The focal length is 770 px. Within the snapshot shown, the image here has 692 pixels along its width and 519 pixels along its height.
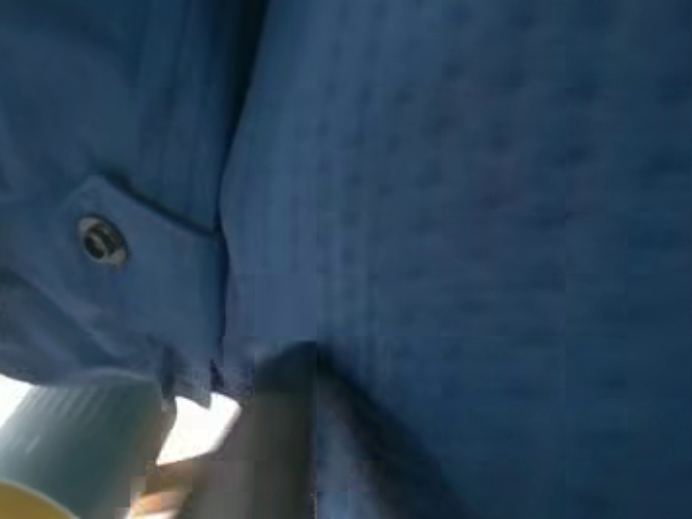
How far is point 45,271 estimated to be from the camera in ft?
0.53

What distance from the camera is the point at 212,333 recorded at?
148mm

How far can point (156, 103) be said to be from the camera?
0.13 m

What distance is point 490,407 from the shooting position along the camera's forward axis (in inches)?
2.99

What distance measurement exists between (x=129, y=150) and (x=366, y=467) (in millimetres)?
77

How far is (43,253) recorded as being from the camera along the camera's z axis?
0.520 feet

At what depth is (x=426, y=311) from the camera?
0.08 metres

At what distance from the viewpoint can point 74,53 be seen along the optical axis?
127 mm

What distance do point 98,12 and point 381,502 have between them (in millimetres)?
90

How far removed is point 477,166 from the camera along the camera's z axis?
78 millimetres

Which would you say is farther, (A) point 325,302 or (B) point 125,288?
(B) point 125,288

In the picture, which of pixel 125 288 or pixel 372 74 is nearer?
pixel 372 74

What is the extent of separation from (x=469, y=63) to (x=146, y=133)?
0.07 metres

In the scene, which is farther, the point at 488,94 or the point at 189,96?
the point at 189,96

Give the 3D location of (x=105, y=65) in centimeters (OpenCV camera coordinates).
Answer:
(-4.0, -3.2, 12.8)

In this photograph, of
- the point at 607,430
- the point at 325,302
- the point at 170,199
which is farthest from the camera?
the point at 170,199

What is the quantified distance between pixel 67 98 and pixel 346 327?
2.76 inches

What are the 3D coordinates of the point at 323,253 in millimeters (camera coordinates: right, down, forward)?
(-3, -1, 102)

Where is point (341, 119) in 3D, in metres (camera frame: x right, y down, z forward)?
(-0.001, -0.017, 0.097)

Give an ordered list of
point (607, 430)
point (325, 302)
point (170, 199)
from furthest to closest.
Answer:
point (170, 199) → point (325, 302) → point (607, 430)

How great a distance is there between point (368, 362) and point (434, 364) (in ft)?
0.04

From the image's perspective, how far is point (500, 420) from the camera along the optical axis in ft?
0.25

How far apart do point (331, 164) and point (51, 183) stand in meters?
0.07
